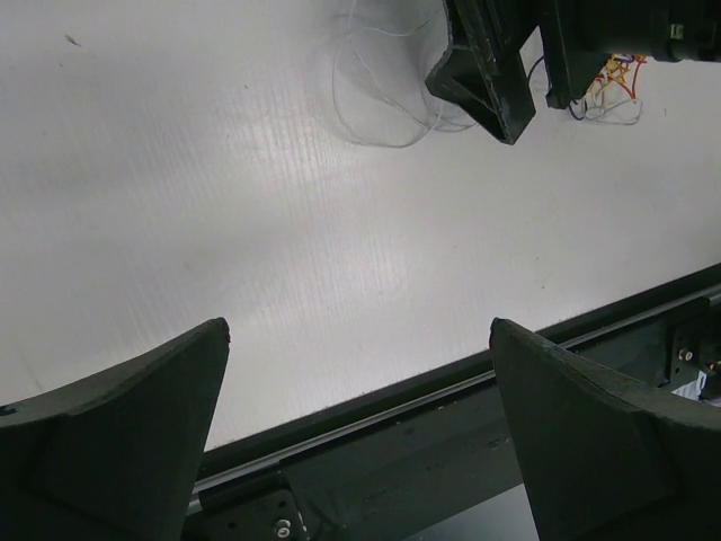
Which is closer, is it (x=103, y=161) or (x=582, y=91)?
(x=582, y=91)

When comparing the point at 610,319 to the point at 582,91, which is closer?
the point at 582,91

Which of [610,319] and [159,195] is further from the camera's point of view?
[610,319]

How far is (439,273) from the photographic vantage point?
0.346m

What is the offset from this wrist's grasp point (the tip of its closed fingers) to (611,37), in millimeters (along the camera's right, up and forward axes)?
(106, 118, 35)

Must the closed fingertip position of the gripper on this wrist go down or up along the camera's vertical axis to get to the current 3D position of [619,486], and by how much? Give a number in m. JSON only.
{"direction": "down", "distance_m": 0.019}

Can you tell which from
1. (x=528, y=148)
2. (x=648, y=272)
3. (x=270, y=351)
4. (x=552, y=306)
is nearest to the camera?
(x=270, y=351)

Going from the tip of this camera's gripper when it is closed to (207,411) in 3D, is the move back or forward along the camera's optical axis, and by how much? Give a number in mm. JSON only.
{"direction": "back", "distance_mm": 21}

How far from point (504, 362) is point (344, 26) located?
230mm

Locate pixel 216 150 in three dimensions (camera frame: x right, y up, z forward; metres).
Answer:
(-0.088, 0.076, 0.265)

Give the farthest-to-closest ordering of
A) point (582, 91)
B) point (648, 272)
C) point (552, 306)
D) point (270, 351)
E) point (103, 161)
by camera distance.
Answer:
point (648, 272) → point (552, 306) → point (270, 351) → point (103, 161) → point (582, 91)

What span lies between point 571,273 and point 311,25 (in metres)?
0.294

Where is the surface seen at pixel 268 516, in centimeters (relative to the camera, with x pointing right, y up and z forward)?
(-7.6, -19.1, 35.1)

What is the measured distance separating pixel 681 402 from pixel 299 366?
10.74 inches

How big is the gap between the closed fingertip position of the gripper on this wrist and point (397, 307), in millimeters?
194

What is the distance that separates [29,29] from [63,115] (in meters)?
0.040

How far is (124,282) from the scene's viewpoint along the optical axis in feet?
0.882

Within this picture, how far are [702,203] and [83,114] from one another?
51.9cm

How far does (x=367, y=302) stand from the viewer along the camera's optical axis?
0.331 meters

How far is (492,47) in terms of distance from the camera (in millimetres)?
189

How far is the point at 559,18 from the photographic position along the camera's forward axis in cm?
18.2

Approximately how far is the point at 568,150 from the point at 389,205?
6.32 inches

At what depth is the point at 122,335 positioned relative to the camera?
0.278m

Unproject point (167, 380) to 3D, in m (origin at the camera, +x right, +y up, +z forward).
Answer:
(-0.046, -0.024, 0.103)

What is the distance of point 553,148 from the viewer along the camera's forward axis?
34.8 cm

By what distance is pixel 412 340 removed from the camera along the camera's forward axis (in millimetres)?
356

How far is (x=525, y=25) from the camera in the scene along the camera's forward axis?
19.8 centimetres
